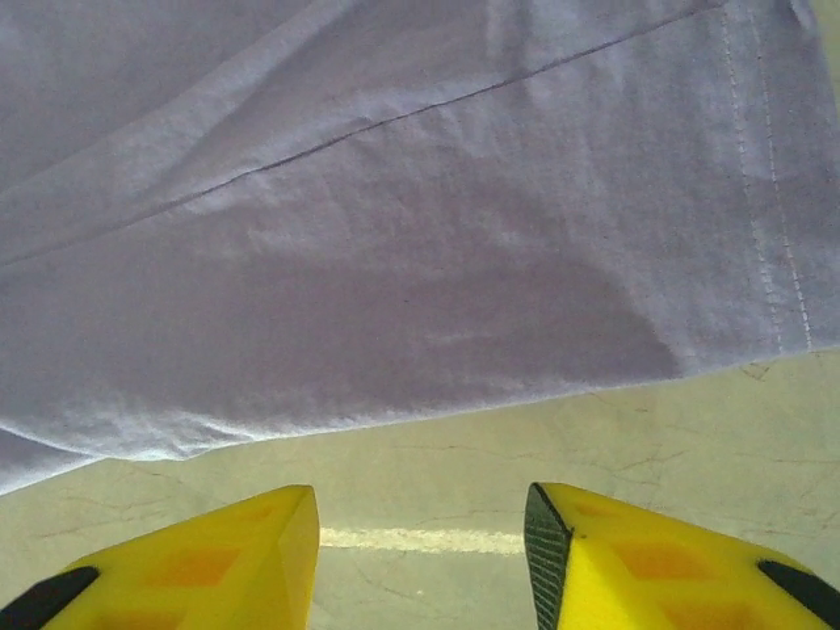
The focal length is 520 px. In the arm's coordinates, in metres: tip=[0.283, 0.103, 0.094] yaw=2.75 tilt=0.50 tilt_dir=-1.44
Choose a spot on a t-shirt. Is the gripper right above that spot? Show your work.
T-shirt: at (395, 236)
Where the gripper would land: (487, 414)
Offset right in the image ~ -0.030 m
Offset up in the image ~ 0.060 m
Image right, in the arm's axes = (cos(yaw), sin(yaw)) = (cos(2.75), sin(2.75)) = (-0.924, 0.382)
Image up, in the arm's axes = (-sin(yaw), cos(yaw)) = (-0.382, -0.924)
Move = offset right * image right + offset up * image up = -0.030 * (-0.924, 0.382) + 0.060 * (-0.382, -0.924) = (0.005, -0.067) m
Goal = tip + move = (0.283, 0.103) + (0.005, -0.067) = (0.288, 0.036) m
Length of the move = sqrt(0.005**2 + (-0.067)**2) = 0.067 m
Lined up (within 0.02 m)? 0.067 >= 0.02, so no
